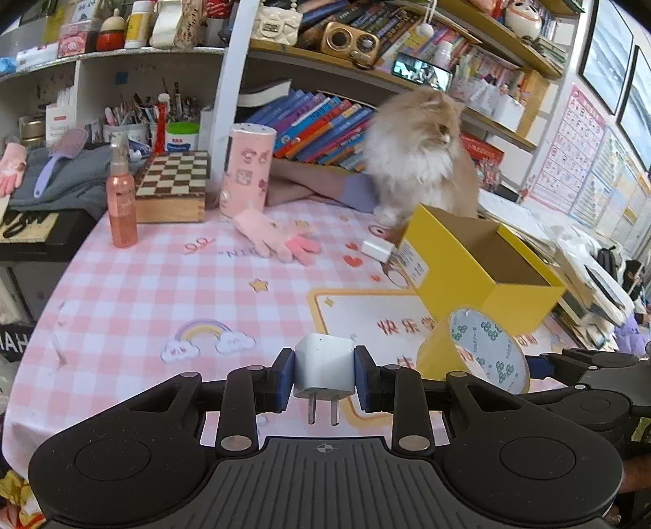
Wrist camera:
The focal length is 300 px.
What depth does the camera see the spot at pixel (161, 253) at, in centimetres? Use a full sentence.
From the viewpoint of this photo, the spot at pixel (161, 253) is 40.2 cm away.
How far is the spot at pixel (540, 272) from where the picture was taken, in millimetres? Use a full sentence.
The camera is separated from the spot at pixel (540, 272) by 477 mm.
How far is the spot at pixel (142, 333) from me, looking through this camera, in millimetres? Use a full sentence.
From the lens, the spot at pixel (142, 333) is about 292 mm away.
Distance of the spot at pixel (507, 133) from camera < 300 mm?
Nope
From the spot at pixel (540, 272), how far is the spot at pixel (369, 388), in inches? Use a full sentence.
As the crow flies, the spot at pixel (540, 272) to the spot at pixel (369, 388) is 21.4 in.
